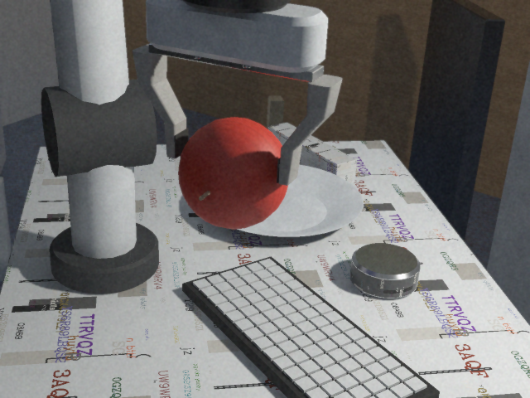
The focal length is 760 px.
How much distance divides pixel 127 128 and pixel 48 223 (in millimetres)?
283

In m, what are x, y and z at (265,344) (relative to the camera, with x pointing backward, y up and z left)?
(-0.804, -0.154, 0.000)

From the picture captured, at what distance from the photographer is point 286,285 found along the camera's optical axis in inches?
35.86

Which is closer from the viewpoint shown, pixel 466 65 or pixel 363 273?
pixel 363 273

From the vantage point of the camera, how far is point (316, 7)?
355.4cm

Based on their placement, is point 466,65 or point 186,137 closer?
point 186,137

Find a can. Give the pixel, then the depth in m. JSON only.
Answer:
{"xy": [384, 270], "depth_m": 0.915}

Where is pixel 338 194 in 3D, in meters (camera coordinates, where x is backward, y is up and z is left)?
(-1.148, 0.007, -0.111)

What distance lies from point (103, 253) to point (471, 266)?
47.8 centimetres

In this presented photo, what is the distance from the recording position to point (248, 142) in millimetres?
473

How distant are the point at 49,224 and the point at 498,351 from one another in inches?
24.15

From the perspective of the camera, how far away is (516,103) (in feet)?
10.463

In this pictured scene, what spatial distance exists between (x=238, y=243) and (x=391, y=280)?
0.227 meters

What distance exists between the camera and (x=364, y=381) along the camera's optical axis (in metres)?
0.760

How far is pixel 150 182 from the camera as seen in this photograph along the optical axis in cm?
118.6

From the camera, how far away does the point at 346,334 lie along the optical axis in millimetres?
827

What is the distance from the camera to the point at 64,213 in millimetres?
1082

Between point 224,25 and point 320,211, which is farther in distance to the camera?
point 320,211
